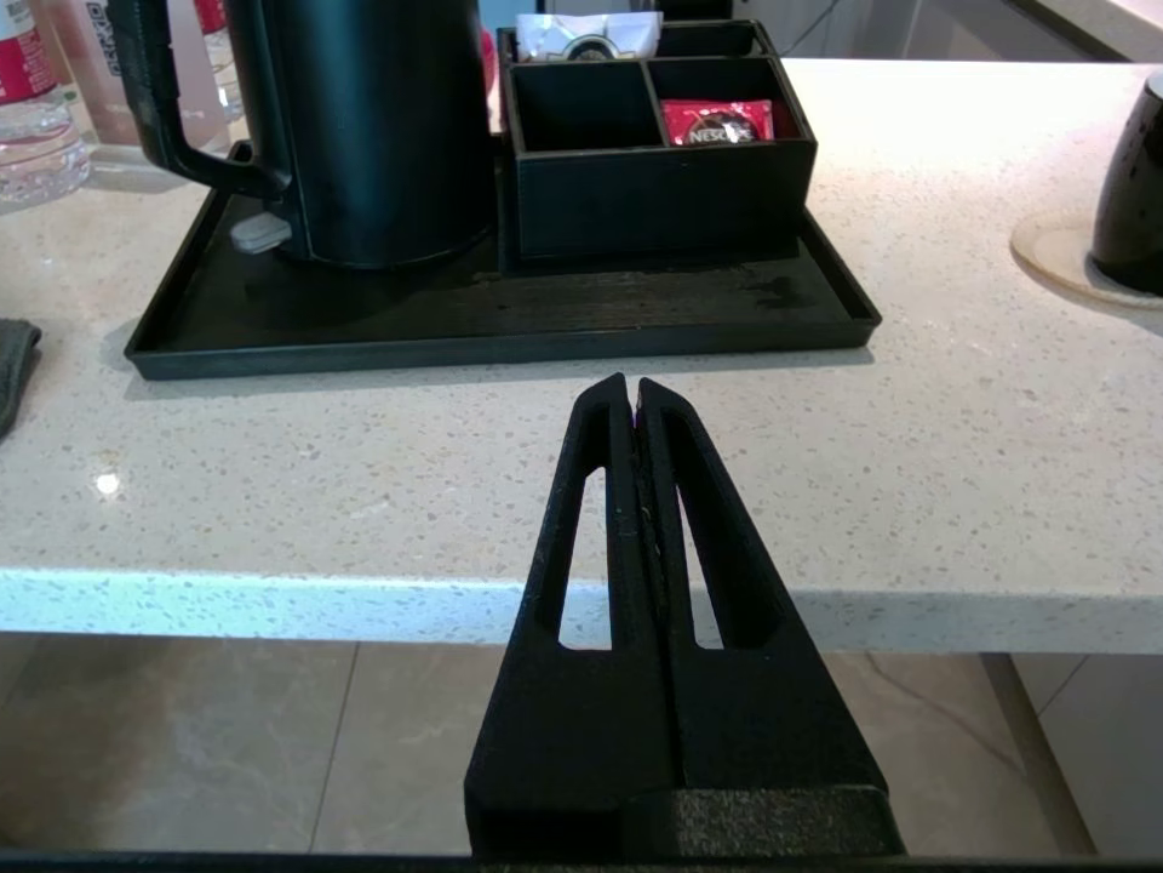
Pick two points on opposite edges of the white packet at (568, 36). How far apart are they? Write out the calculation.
Physical size ≈ 8.8 cm
Edge pixels: (515, 38), (659, 35)
Apparent size = sqrt((659 - 515)^2 + (38 - 35)^2) = 144 px
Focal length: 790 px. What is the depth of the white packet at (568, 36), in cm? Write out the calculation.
Depth = focal length * physical size / apparent size = 790 * 8.8 / 144 = 48.3 cm
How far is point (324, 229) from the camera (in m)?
0.413
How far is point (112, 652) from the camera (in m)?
1.307
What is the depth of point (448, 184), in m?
0.422
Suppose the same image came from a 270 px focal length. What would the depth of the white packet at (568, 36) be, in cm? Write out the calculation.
Depth = focal length * physical size / apparent size = 270 * 8.8 / 144 = 16.5 cm
